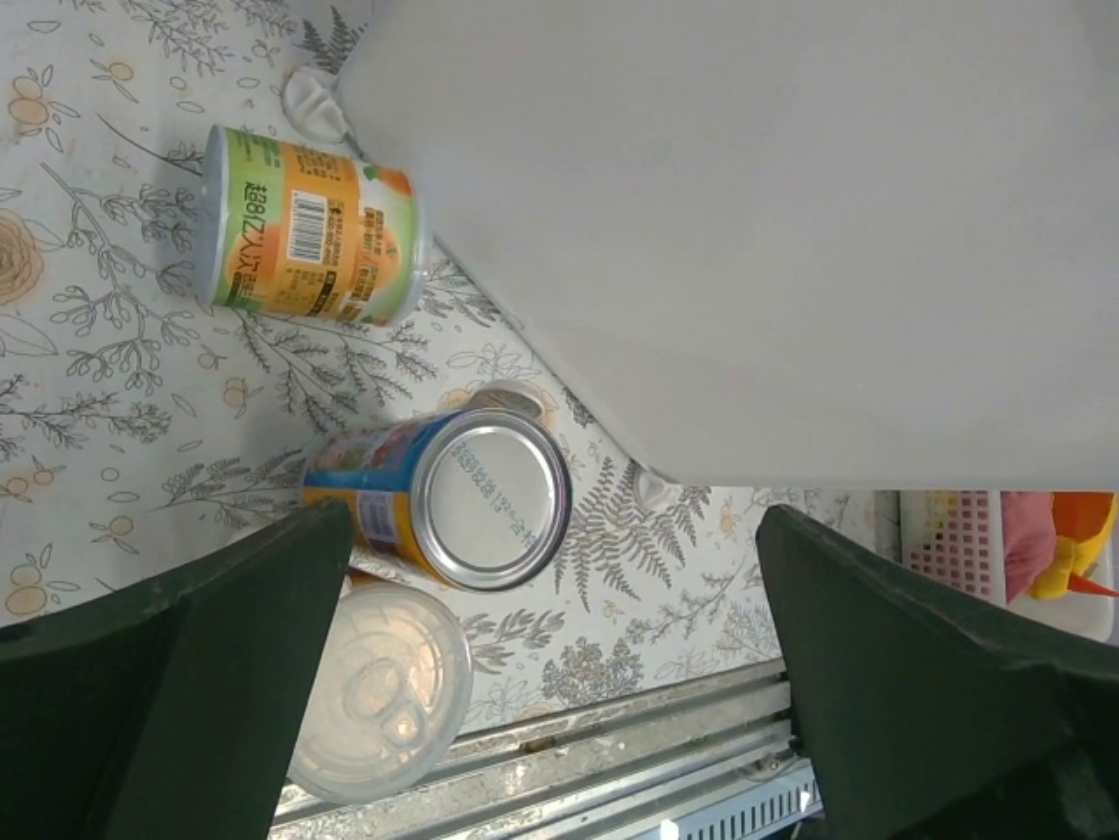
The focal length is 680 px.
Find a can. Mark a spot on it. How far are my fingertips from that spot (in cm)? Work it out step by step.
Where the fingertips would meet: pixel (546, 514), depth ≈ 14.9 cm
Can: pixel (312, 235), depth ≈ 27.4 cm
Forward = object depth - fingertip depth = 27.4 - 14.9 = 12.5 cm
Right of the fingertips ≈ -9.8 cm
Down from the fingertips ≈ -9.7 cm
Total distance = √(forward² + right² + down²) = √(12.5² + (-9.8)² + (-9.7)²) = 18.6 cm
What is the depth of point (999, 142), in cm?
18.7
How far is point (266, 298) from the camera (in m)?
0.284
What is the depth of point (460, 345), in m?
0.392
